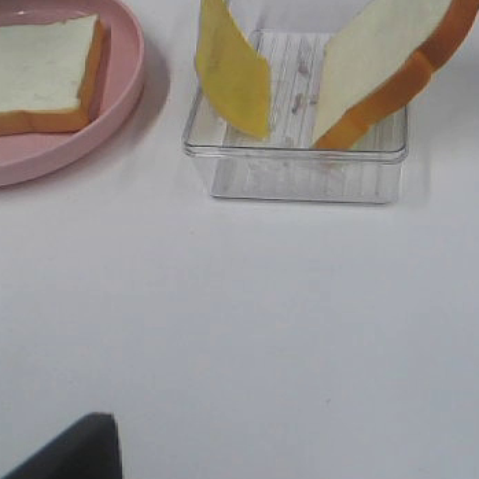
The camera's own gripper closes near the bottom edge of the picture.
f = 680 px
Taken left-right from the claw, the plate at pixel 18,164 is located 7.1 inches left.
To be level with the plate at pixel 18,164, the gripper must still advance 13.0 inches.
